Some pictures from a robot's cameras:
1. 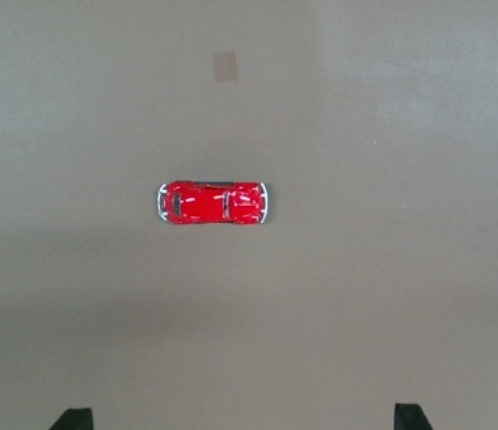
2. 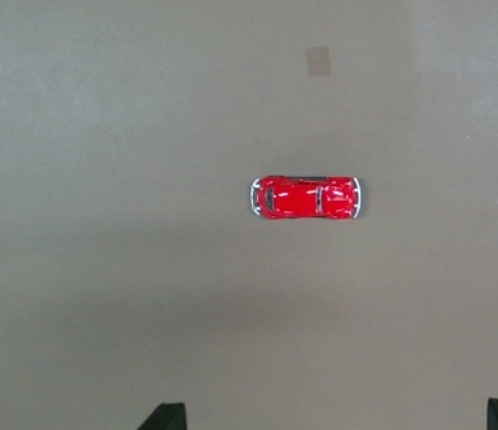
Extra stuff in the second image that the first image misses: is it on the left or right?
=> left
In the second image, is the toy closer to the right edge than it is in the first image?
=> yes
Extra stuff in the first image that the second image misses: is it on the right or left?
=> right
